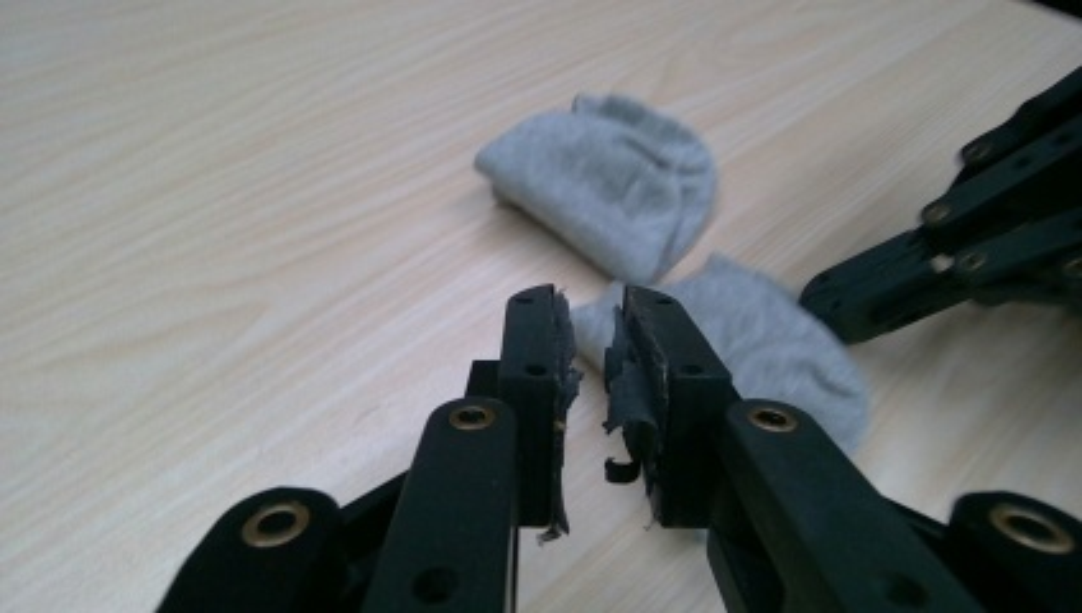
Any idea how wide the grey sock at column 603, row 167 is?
78 millimetres
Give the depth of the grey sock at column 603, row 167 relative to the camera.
204 millimetres
